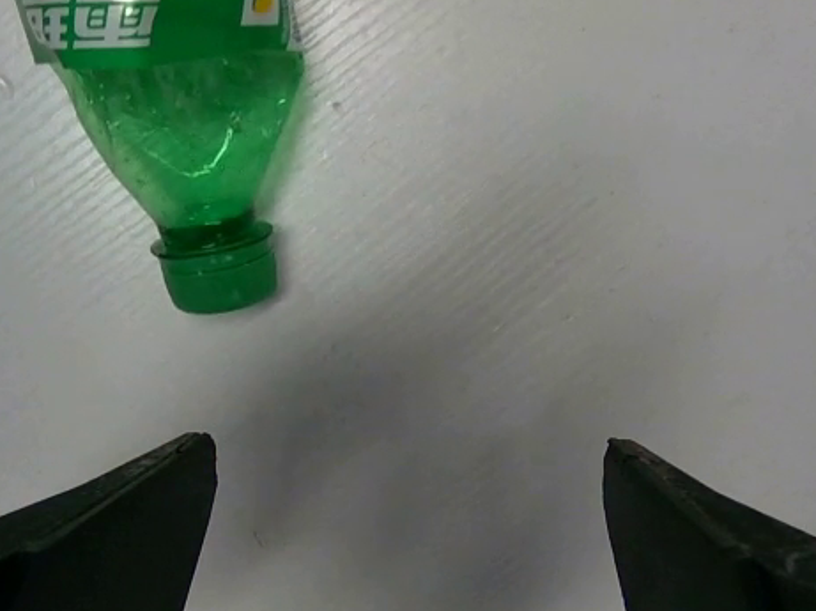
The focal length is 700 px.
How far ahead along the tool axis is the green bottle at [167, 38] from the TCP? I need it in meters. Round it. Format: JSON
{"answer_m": 0.06}

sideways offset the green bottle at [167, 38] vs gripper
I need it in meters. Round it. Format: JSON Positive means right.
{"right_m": -0.05}

